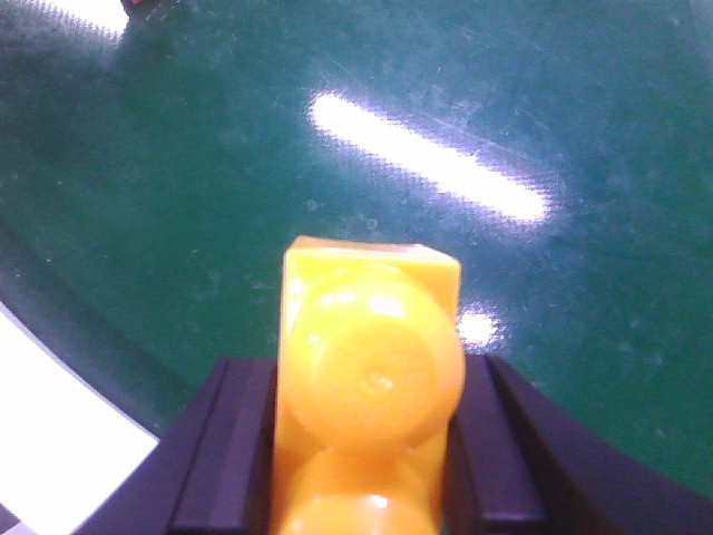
Operator: What's the depth to the surface at column 29, row 425? In mm, please.
Robot: 260 mm
Operator: What's the depth to the surface at column 287, row 410? In mm, please.
Robot: 91 mm
Operator: What's the depth to the surface at column 531, row 289? In mm, please.
Robot: 365 mm
Operator: What's the depth to the surface at column 436, row 240? In mm, please.
Robot: 376 mm
Operator: What's the depth to the surface at column 374, row 382? In mm, please.
Robot: 80 mm
Operator: What's the depth to the surface at column 613, row 225? In mm, please.
Robot: 390 mm
Operator: How far away from the viewer does the surface at column 546, row 347 sit? In mm, please.
Robot: 349 mm
